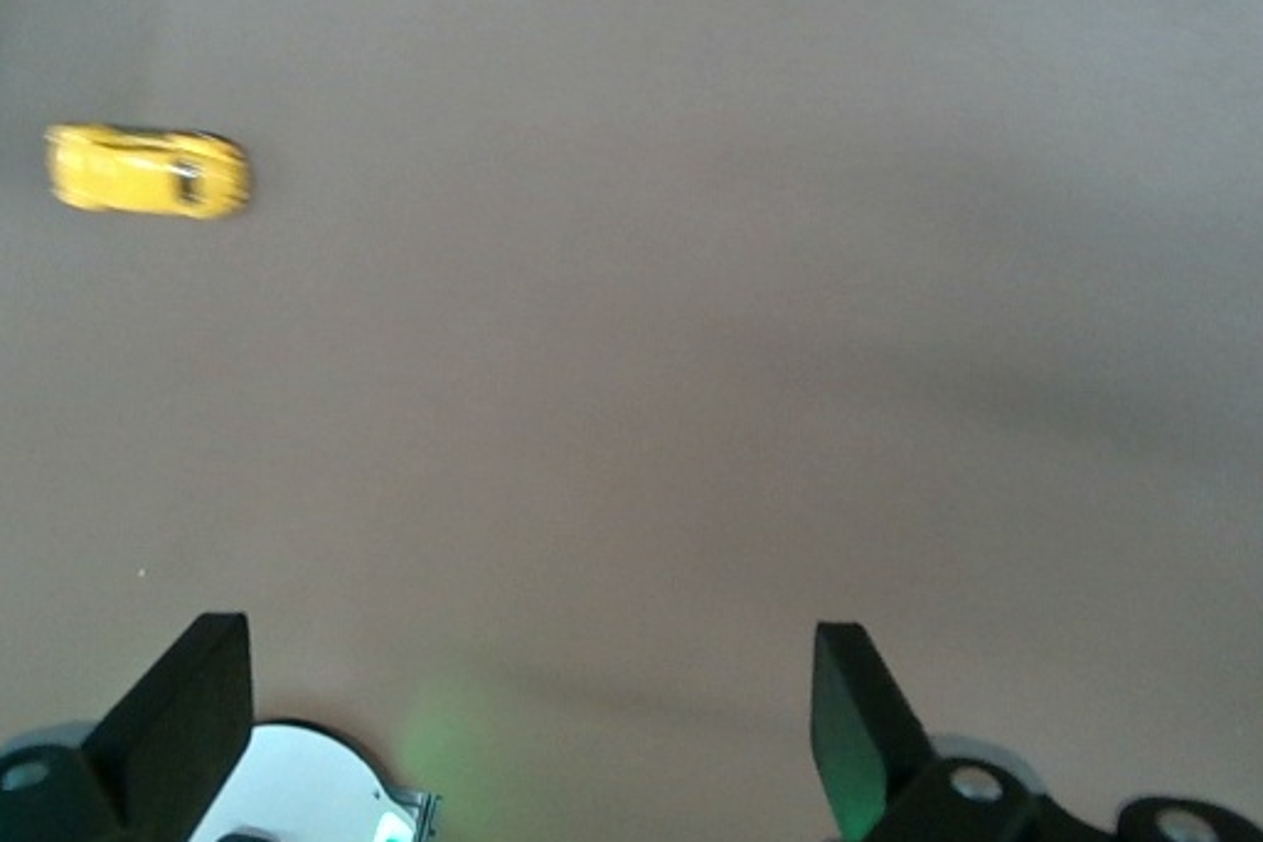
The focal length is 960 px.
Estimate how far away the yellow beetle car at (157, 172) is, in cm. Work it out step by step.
Actual span ≈ 12.3 cm
Endpoints: (48, 164), (252, 180)
Span in the image = sqrt((252 - 48)^2 + (180 - 164)^2) = 205 px
Distance = focal length * actual span / span in the image = 960 * 12.3 / 205 = 57.6 cm
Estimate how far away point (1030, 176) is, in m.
0.53
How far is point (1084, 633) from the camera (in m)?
0.62
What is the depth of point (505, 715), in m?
0.67
